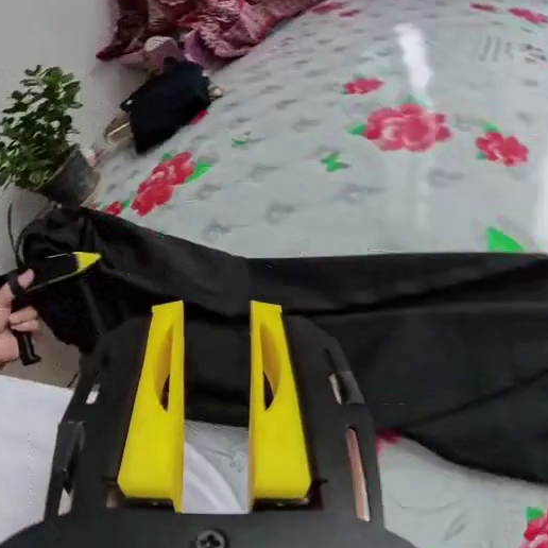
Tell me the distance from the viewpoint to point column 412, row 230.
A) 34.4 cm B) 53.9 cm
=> A
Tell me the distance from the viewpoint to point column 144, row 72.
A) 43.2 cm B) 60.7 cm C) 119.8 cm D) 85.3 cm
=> C
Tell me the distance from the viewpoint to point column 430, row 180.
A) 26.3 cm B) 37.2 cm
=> B
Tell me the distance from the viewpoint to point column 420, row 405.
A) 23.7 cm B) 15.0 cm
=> A
